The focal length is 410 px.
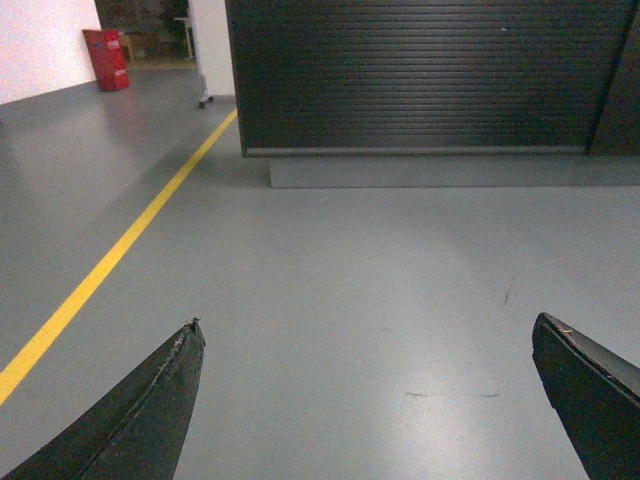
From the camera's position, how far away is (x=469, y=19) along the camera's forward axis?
136.2cm

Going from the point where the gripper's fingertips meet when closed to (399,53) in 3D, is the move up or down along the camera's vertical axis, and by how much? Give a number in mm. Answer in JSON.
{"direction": "up", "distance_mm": 716}

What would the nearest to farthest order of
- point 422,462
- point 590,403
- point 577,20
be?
1. point 590,403
2. point 422,462
3. point 577,20

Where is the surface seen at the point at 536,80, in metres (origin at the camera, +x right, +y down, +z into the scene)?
(0.751, -0.618, 1.465)

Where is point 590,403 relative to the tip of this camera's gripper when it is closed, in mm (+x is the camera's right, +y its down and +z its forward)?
(43, 8, -21)

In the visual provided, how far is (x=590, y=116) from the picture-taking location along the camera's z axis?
60.21 inches

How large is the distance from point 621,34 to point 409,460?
1576mm

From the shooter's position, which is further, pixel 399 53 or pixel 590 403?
pixel 399 53

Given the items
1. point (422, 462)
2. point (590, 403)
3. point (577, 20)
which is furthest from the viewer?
point (577, 20)

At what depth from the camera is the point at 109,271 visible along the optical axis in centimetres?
112.1

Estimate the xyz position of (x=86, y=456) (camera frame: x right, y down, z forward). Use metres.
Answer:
(-0.038, 0.032, 0.063)

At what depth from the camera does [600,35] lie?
1391 mm

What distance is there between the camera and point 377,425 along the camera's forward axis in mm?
731

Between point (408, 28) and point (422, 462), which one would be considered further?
point (408, 28)

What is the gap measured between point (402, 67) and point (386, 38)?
0.113 meters

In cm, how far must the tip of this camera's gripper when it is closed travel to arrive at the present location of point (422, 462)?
68.0

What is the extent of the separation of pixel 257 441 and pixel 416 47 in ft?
4.367

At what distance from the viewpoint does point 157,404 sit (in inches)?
3.07

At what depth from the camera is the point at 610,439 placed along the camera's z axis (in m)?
0.075

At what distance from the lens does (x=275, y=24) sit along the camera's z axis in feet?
4.500

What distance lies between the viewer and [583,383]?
8.1cm

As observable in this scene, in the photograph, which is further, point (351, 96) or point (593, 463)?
point (351, 96)

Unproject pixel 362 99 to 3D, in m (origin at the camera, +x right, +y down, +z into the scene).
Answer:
(0.118, -0.558, 1.496)

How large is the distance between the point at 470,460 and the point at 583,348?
2.309 feet

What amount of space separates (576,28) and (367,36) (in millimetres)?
716

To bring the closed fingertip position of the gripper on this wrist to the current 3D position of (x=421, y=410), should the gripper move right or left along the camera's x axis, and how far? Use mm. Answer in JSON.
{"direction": "right", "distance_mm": 162}

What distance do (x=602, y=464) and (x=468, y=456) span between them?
700 millimetres
